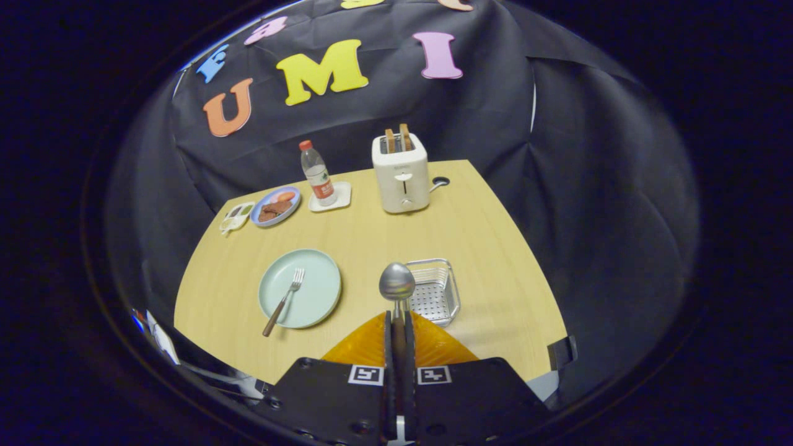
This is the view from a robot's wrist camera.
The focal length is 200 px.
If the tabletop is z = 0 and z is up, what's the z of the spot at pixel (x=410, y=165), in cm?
15.5 centimetres
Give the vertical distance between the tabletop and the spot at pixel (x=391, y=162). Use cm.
16.6 centimetres
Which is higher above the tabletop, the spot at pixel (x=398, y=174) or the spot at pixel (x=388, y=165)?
The spot at pixel (x=388, y=165)
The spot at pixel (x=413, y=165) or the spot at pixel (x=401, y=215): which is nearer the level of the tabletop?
The spot at pixel (x=401, y=215)
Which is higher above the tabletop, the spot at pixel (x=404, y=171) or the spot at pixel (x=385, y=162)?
The spot at pixel (x=385, y=162)
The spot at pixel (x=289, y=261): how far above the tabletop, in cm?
1.6 centimetres
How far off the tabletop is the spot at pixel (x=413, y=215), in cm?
0.0 centimetres
